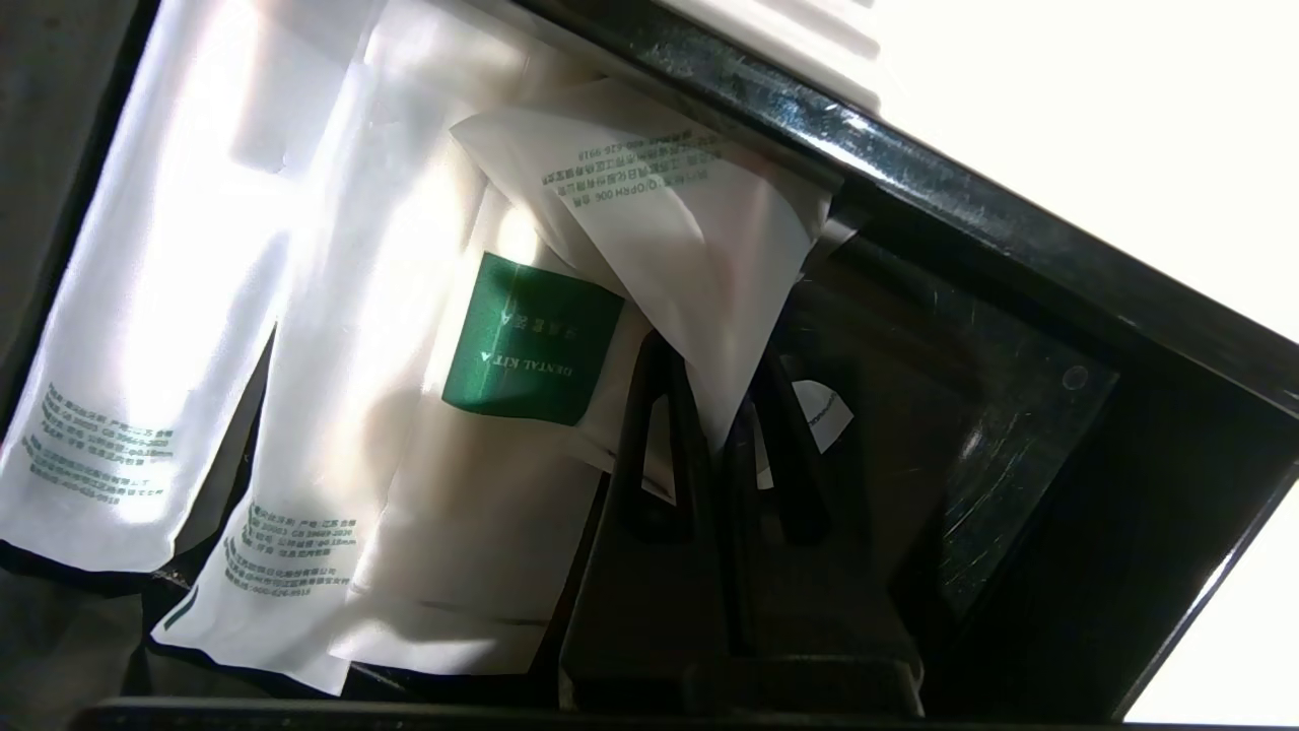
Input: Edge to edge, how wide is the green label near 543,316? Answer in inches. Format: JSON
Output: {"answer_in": 1.1}
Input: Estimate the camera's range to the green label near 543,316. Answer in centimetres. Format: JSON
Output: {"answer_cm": 12.5}
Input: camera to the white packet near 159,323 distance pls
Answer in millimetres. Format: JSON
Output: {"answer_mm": 122}
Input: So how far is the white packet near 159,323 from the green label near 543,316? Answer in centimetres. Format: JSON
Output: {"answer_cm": 7.1}
